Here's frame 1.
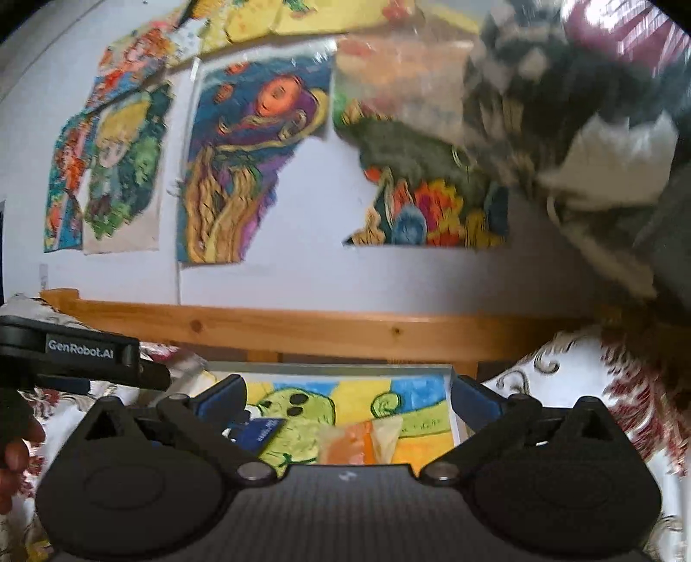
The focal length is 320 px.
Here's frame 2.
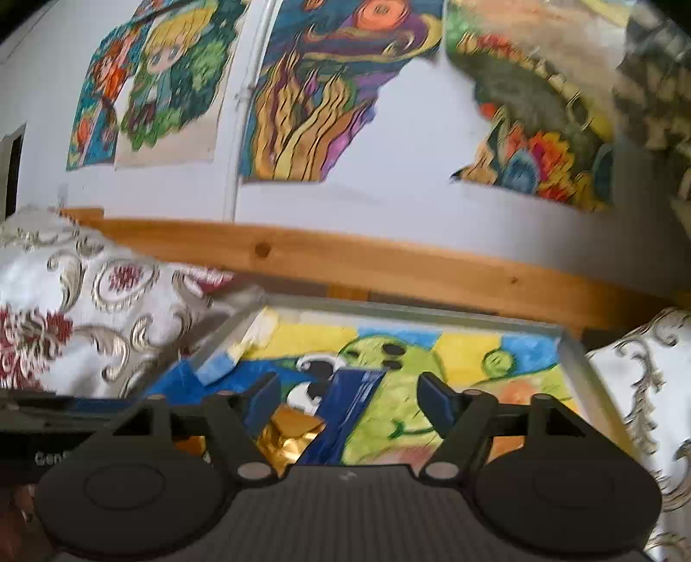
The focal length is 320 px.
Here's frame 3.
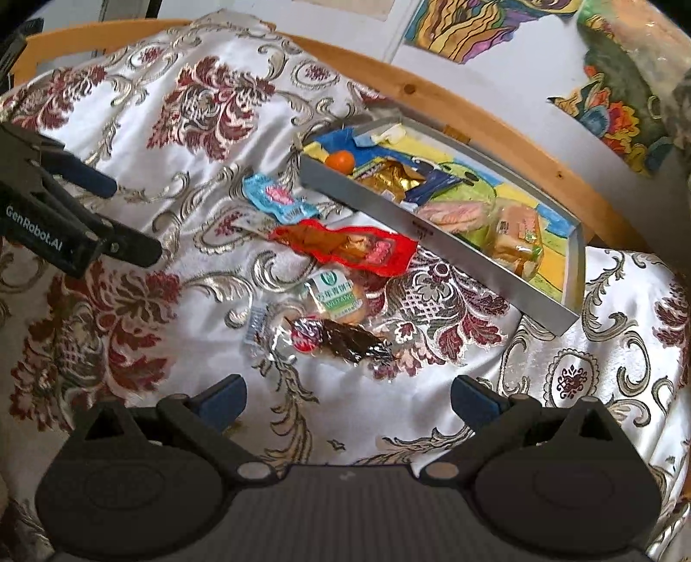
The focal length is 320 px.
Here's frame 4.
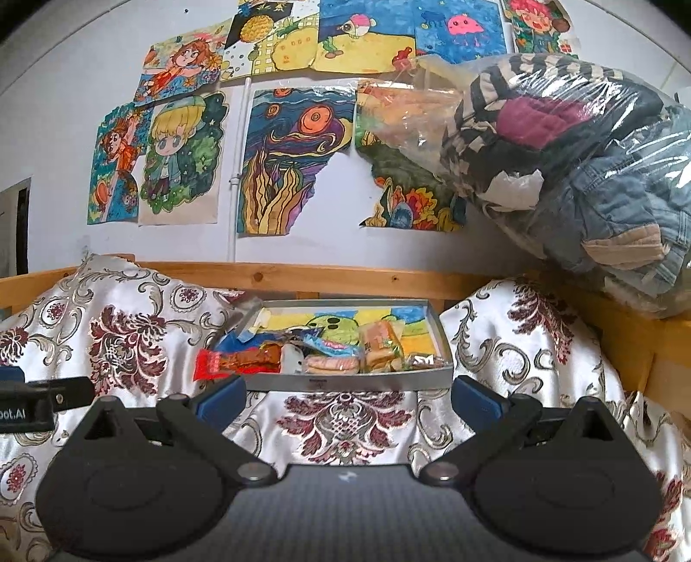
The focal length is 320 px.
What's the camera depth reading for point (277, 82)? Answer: about 25.2 inches
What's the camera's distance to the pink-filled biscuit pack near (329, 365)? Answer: about 16.4 inches
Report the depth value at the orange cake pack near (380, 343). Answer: about 17.0 inches
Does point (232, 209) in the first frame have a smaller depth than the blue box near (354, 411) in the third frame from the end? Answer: no
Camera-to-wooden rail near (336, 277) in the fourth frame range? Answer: about 25.3 inches
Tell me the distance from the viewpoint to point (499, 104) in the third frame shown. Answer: about 17.3 inches
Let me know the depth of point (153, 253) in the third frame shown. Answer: about 6.2 inches
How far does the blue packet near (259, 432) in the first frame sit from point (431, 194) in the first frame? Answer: about 14.8 inches
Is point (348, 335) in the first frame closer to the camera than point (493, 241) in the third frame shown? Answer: no
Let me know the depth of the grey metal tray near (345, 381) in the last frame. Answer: about 16.2 inches
